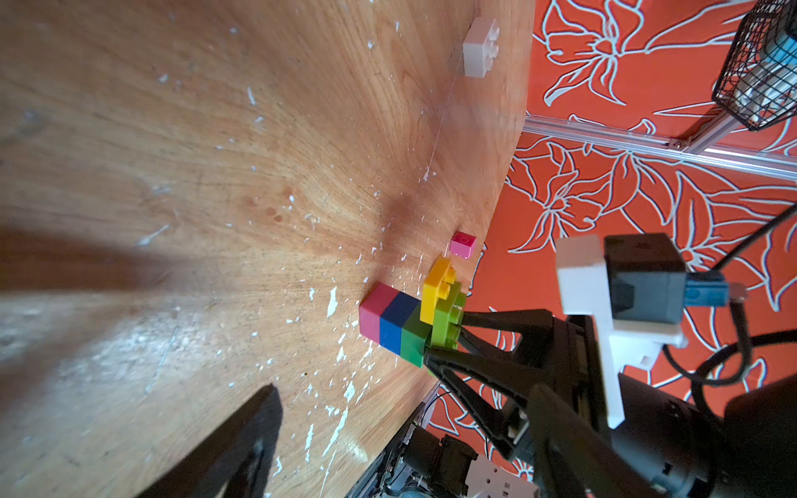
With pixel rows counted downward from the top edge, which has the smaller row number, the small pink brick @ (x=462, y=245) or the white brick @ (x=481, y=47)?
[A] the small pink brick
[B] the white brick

[B]

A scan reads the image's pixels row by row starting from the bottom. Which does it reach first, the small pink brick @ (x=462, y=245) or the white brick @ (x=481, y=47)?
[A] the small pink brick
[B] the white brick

[A]

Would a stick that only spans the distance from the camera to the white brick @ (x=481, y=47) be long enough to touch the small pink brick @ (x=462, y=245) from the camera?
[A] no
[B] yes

[A]

